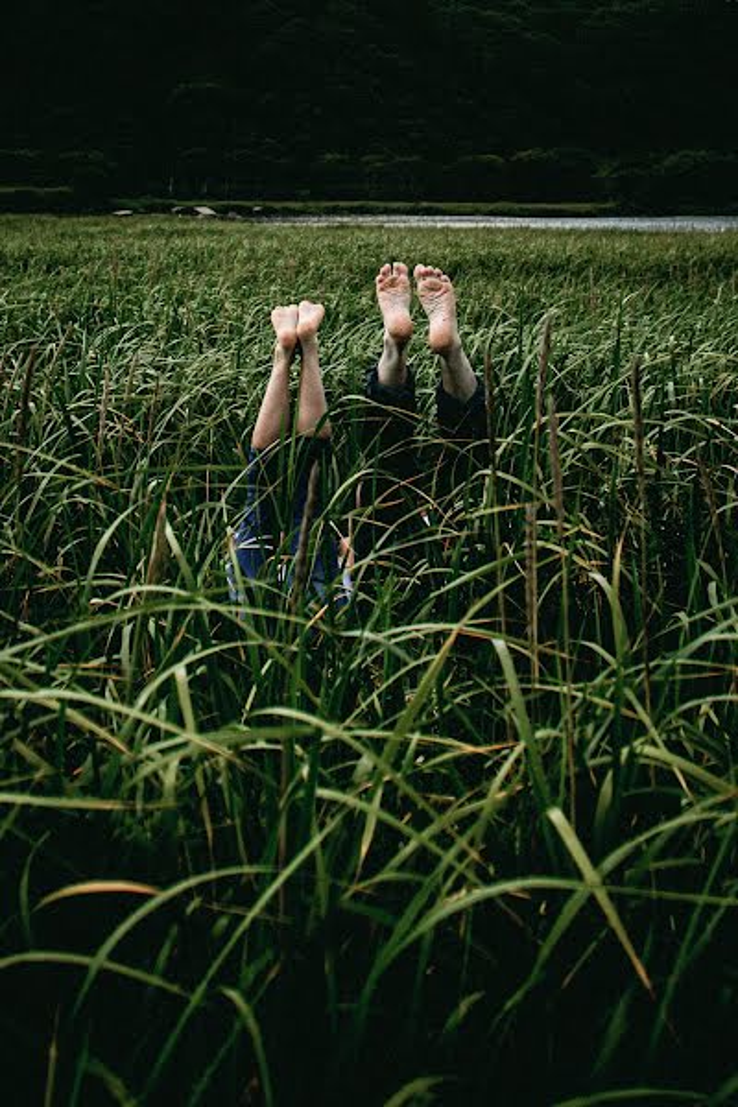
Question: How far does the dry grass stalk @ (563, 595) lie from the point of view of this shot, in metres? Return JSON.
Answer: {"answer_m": 2.41}

